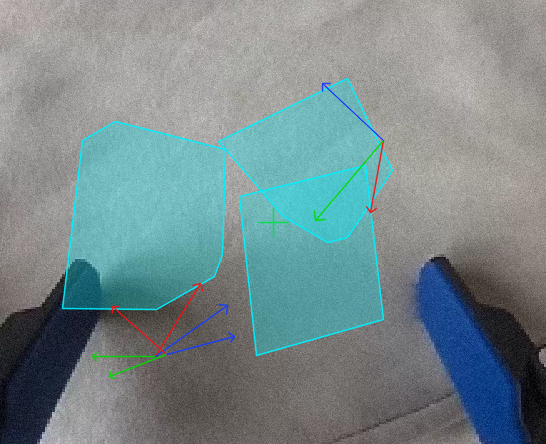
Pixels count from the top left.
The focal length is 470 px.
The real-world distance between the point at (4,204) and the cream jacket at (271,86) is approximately 0.090 metres.
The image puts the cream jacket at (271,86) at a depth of 0.138 metres.
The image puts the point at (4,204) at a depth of 0.124 metres.
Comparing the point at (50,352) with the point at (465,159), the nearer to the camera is the point at (50,352).
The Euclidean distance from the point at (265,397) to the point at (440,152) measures 0.082 metres.
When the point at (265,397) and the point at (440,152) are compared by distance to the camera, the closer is the point at (265,397).
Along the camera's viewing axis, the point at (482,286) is 0.119 metres out.
